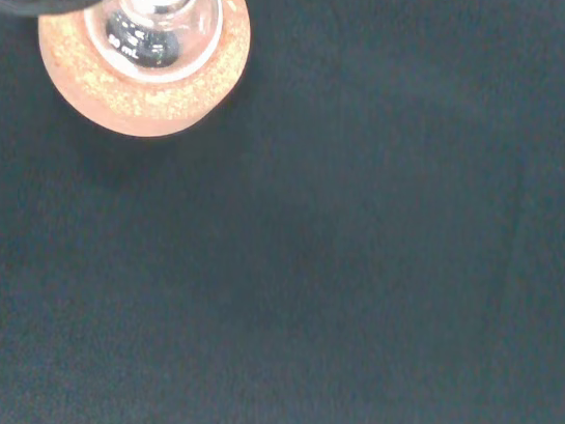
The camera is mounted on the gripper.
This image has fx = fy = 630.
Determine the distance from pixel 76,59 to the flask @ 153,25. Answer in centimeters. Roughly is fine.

3 cm

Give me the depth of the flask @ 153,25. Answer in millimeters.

224 mm

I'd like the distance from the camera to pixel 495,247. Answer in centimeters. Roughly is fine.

33 cm

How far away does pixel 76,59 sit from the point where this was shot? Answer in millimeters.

227 mm

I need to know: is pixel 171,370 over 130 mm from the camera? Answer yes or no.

Yes

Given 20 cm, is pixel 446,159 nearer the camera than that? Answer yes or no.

No

